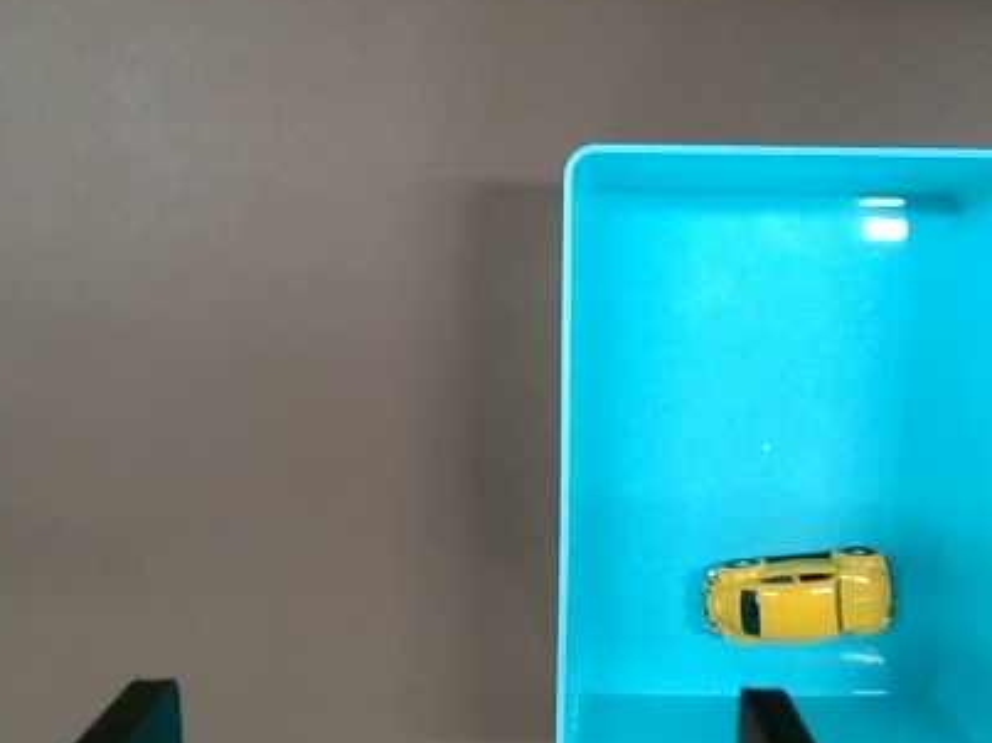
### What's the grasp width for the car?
Around 4.9 cm

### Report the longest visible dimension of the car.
Around 10.5 cm

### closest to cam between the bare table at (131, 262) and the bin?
The bin

